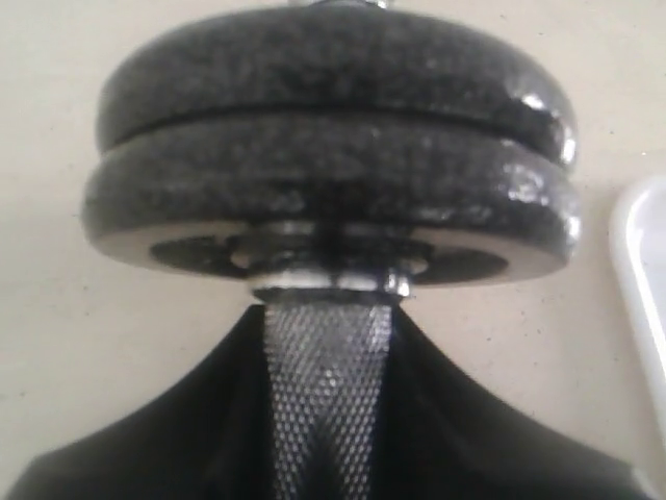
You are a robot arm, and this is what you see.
**How far is the spot at x=430, y=371 from me, looking through this camera?
A) 1.5 inches
B) 0.4 inches
C) 3.2 inches
D) 0.7 inches**
C

**How far from the camera would you say the spot at x=634, y=86 is?
A) 15.3 inches
B) 39.5 inches
C) 24.6 inches
D) 9.6 inches**
D

**Is the spot at x=489, y=370 out past 2.9 inches from the camera?
A) No
B) Yes**
B

**If I'm looking through this camera, how far away is the spot at x=656, y=191?
A) 5.2 inches
B) 8.6 inches**
B

**From where the camera sits, does the spot at x=202, y=319 lie nearer than the spot at x=427, y=429?
A) No
B) Yes**
A

**depth from camera for the spot at x=170, y=26
A) 7.9 inches
B) 15.8 inches**
A

